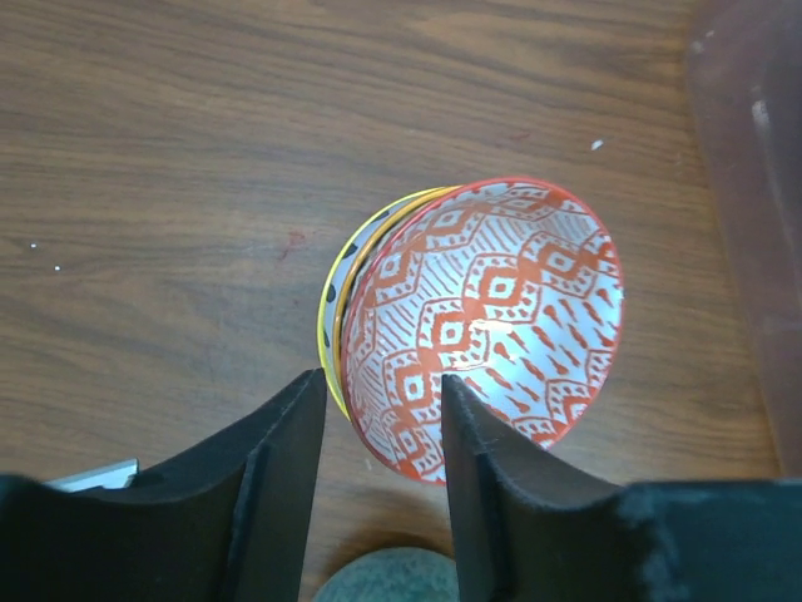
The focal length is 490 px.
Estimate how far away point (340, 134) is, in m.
0.265
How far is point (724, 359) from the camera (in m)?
0.273
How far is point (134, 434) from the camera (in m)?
0.257
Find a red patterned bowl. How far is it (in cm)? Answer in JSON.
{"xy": [496, 289], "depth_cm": 22.0}
